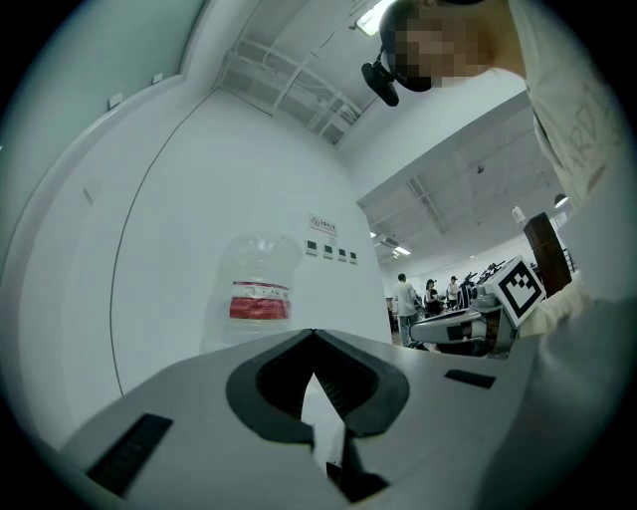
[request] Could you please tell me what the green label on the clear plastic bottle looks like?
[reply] The label on the clear plastic bottle is actually red and white, not green.
[request] Is point column 282, row 204 nearer than 2000 millimeters to the camera or not?
[reply] yes
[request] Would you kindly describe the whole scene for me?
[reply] A wide fisheye view shows a dark-tipped gripper in front of a clear plastic container, with a white wall behind it. A person wearing a light top and something dark on their head leans in at the upper right, with their face blurred out. In the background, several people stand in a bright room, and a black-and-white square marker is visible on the right.
[request] At what distance from the camera does the bottle @ column 259, row 295 appear? Reply in plain English.
[reply] 391 millimeters from the camera.
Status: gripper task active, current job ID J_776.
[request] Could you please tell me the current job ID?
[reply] The current job ID is J_776.
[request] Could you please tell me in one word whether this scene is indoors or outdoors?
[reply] Indoors
[request] How much extra depth does point column 293, row 161 have over point column 203, row 184? Reply in plain English.
[reply] 548 millimeters, approximately.
[request] Tell me how far into the scene point column 261, row 174 sits, measured from the camera. Reply in plain English.
[reply] Point column 261, row 174 sits about 884 millimeters away.
